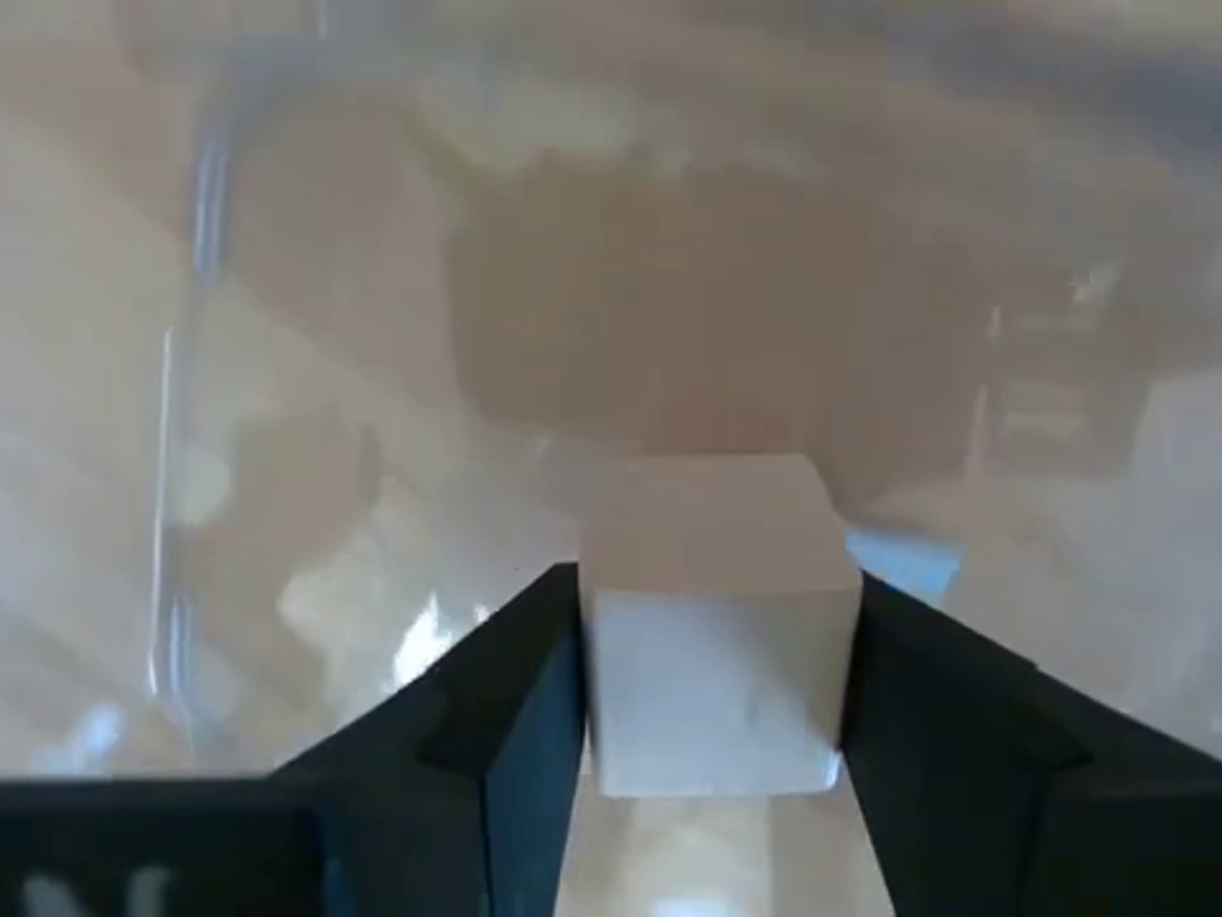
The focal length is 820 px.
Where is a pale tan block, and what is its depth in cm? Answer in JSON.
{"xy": [711, 625], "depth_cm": 8.5}
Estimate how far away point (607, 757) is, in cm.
9.2
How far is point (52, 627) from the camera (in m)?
0.169
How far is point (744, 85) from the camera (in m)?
0.110
